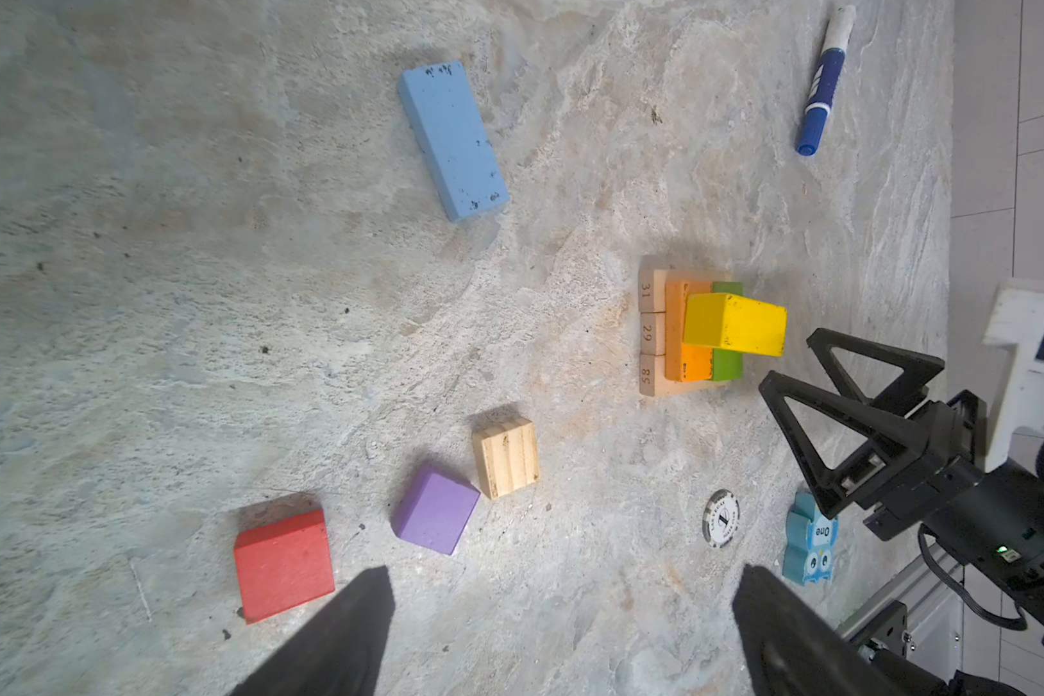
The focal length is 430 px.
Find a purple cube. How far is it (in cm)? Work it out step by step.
Location: (429, 519)
Endpoints: (405, 495), (464, 526)
Span in the image = √((464 − 405)² + (526 − 495)²) = 67 px
Physical span ≈ 3.1 cm
Depth = focal length × physical span ÷ span in the image = 430 × 3.1 ÷ 67 = 19.9 cm
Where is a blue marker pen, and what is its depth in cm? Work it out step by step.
Location: (844, 16)
Endpoints: (806, 155), (845, 6)
Span in the image = √((845 − 806)² + (155 − 6)²) = 154 px
Physical span ≈ 13.1 cm
Depth = focal length × physical span ÷ span in the image = 430 × 13.1 ÷ 154 = 36.6 cm
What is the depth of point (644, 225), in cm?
27.9
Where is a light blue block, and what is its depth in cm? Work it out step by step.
Location: (434, 88)
Endpoints: (421, 149), (483, 127)
Span in the image = √((483 − 421)² + (149 − 127)²) = 66 px
Physical span ≈ 3.1 cm
Depth = focal length × physical span ÷ span in the image = 430 × 3.1 ÷ 66 = 20.2 cm
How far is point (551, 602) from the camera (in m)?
0.253
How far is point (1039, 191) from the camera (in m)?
0.530
